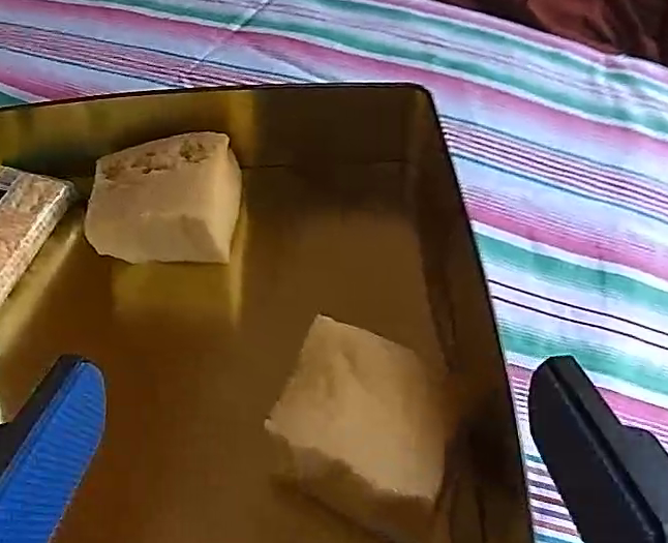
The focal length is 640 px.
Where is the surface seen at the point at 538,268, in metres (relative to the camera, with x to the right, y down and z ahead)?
(0.099, 0.000, 0.299)

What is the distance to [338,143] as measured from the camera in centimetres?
32.3

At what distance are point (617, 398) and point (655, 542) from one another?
0.204 metres

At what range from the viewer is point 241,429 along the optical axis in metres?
0.250

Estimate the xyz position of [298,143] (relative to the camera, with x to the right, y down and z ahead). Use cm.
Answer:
(-1.8, -6.6, 32.3)

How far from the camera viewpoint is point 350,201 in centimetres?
32.3

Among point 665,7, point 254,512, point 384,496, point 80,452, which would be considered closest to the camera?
point 80,452

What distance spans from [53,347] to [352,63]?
25.2 centimetres

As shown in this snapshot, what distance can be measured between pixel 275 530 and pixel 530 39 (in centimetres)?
36.2

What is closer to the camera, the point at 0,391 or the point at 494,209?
the point at 0,391

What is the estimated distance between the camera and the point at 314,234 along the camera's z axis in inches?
12.22

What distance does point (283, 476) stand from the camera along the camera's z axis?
0.781ft

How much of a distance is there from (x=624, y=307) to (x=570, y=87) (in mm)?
173

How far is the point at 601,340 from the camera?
0.895 feet

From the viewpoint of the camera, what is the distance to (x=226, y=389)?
10.29 inches

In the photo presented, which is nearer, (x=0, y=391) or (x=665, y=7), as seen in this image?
(x=0, y=391)

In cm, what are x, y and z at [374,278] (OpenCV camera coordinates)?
(1.9, 0.4, 29.5)

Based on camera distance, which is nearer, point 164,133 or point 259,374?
point 259,374

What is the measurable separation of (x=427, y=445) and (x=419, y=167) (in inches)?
6.22

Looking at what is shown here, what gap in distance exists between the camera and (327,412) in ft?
0.704

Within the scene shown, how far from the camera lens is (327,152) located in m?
0.328

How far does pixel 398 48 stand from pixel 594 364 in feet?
0.813

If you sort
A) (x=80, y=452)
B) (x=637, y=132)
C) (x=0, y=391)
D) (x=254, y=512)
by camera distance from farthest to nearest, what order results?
(x=637, y=132), (x=0, y=391), (x=254, y=512), (x=80, y=452)
